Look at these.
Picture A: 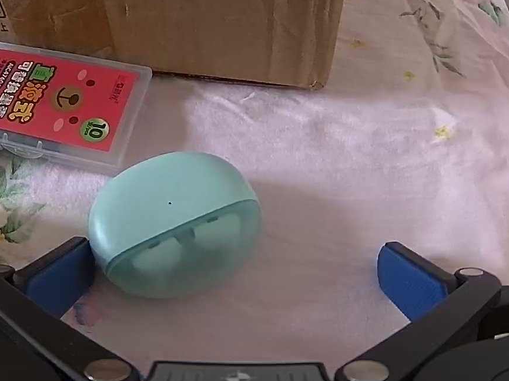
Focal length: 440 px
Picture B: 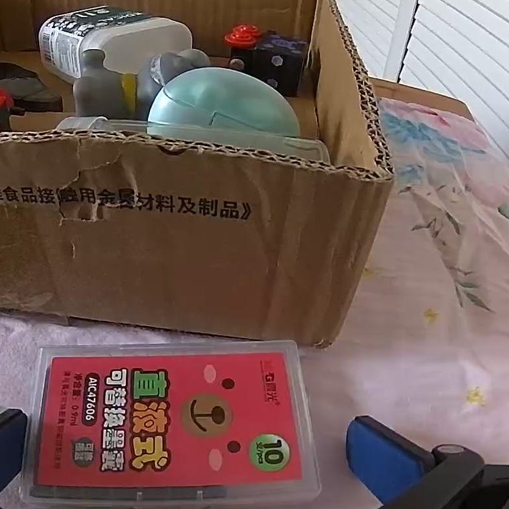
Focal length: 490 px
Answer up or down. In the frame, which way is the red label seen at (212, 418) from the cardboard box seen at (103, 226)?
down
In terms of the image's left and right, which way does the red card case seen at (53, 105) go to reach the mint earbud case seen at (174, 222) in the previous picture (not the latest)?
right
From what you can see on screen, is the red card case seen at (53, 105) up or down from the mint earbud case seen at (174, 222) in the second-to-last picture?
up
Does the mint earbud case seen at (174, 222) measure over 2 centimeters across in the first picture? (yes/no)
yes
